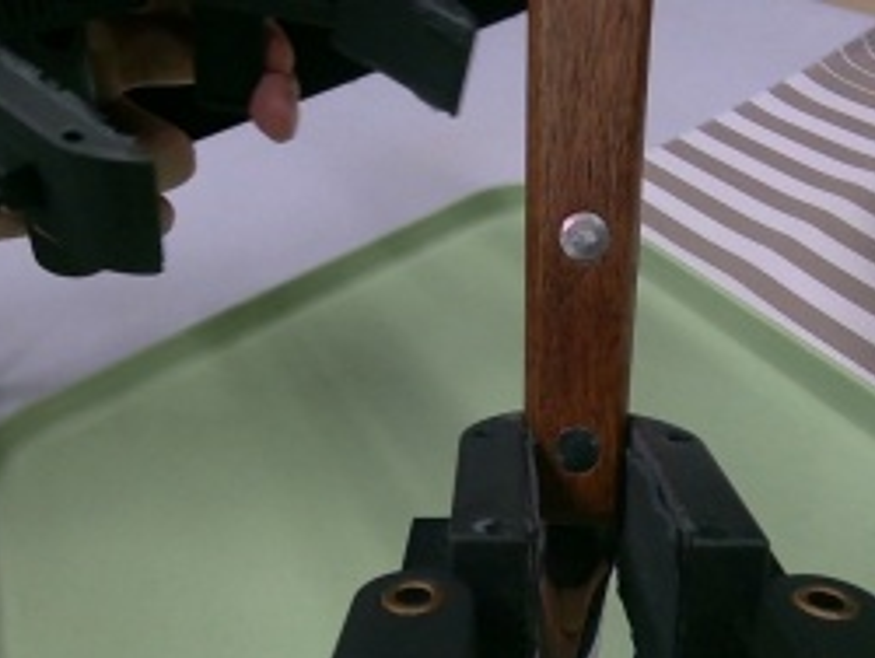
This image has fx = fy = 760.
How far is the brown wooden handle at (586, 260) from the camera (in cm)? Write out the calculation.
True span ≈ 1.2 cm
Edge pixels: (528, 259), (636, 261)
Apparent span = √((636 − 528)² + (261 − 259)²) = 108 px
Distance = focal length × true span / apparent span = 760 × 1.2 / 108 = 8.4 cm
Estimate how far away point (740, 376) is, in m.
0.25
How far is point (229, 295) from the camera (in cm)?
34.8
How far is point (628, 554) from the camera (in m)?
0.09
